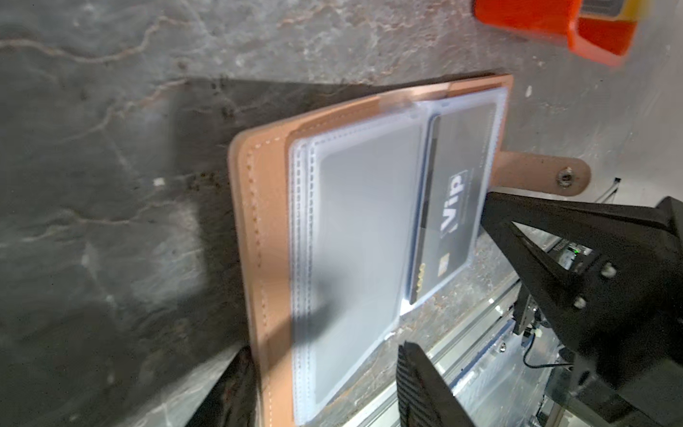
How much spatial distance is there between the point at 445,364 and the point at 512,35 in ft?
0.703

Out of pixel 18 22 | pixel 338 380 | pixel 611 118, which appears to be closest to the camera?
pixel 18 22

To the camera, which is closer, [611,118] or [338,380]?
[338,380]

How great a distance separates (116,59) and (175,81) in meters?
0.011

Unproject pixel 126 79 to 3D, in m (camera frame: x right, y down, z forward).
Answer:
(-0.043, -0.025, 0.062)

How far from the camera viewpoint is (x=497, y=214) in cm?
18.8

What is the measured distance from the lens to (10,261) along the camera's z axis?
6.1 cm

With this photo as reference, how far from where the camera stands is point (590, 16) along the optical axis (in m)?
0.135

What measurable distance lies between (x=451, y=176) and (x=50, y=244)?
0.136 m

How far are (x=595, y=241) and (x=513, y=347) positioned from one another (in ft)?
0.910

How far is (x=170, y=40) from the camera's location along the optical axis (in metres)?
0.064

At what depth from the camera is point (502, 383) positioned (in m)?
0.415

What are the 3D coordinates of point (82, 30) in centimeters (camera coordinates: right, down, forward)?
(-4.7, -3.1, 5.5)

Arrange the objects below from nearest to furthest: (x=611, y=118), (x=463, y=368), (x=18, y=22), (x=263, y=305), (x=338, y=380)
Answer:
(x=18, y=22) < (x=263, y=305) < (x=338, y=380) < (x=463, y=368) < (x=611, y=118)

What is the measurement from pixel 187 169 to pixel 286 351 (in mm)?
58

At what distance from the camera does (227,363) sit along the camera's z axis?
108 mm

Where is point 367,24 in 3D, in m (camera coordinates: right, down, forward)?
(0.008, -0.055, 0.097)

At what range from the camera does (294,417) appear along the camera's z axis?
115mm

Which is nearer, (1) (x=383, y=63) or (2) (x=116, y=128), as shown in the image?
(2) (x=116, y=128)

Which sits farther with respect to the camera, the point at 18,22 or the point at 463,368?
the point at 463,368

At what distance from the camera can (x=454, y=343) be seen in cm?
25.8

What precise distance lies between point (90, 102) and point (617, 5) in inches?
7.37

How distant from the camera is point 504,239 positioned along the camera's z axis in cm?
19.1
